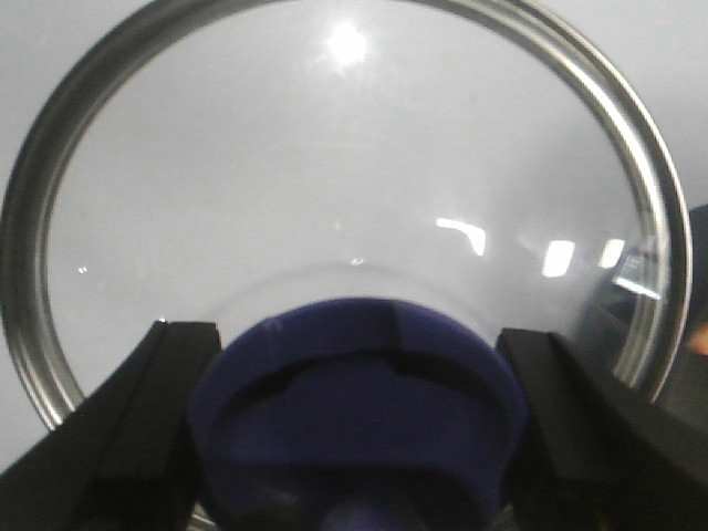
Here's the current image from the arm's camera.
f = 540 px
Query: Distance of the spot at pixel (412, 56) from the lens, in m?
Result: ~0.250m
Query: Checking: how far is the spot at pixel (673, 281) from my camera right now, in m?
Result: ~0.177m
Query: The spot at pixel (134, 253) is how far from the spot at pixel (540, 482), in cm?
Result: ~21.6cm
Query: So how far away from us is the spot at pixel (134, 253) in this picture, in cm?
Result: ~25.1cm
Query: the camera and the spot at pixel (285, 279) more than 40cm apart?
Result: no
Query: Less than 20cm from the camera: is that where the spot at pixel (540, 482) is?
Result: yes
